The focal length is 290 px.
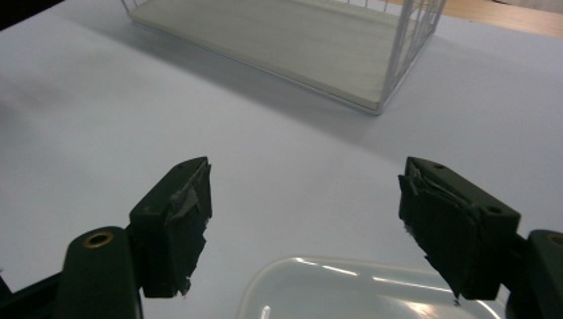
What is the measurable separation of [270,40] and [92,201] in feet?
0.836

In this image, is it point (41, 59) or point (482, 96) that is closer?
point (482, 96)

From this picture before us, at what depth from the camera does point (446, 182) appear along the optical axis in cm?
7.8

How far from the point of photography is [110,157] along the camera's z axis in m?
0.284

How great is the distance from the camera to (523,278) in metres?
0.062

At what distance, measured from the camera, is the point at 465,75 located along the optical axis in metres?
0.301

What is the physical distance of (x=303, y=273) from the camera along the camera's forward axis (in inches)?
8.05

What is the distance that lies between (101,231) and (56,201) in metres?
0.253

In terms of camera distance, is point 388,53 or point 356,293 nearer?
point 356,293

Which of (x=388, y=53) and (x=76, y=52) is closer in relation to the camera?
(x=388, y=53)

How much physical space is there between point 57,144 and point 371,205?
0.318 metres

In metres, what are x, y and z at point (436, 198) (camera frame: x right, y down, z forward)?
(0.042, 0.011, 0.079)

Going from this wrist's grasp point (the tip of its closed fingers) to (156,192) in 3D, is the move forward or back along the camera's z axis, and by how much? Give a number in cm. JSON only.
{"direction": "back", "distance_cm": 3.8}

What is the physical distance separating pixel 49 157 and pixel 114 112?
0.077 m

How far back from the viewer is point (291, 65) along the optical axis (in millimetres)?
316

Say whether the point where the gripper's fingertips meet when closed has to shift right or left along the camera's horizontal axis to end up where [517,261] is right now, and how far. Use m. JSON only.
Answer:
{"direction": "right", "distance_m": 0.044}

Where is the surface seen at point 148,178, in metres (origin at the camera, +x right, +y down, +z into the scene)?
(-0.122, 0.018, 0.264)

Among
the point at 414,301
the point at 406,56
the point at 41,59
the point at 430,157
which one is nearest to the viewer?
the point at 414,301

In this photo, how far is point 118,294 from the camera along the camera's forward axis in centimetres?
5.0

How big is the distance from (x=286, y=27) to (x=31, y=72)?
343 millimetres

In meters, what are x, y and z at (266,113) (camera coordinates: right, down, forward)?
(-0.015, -0.047, 0.298)

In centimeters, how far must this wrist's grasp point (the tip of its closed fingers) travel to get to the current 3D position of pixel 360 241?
12.5

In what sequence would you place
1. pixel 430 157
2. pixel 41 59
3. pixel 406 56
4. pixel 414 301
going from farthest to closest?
pixel 41 59 > pixel 406 56 > pixel 430 157 > pixel 414 301

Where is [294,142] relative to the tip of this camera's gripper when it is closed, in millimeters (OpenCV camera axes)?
(4, -22, 161)

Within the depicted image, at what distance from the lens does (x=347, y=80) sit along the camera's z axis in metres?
0.293

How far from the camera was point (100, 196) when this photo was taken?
0.259m

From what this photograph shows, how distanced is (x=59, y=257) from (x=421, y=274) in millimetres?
275
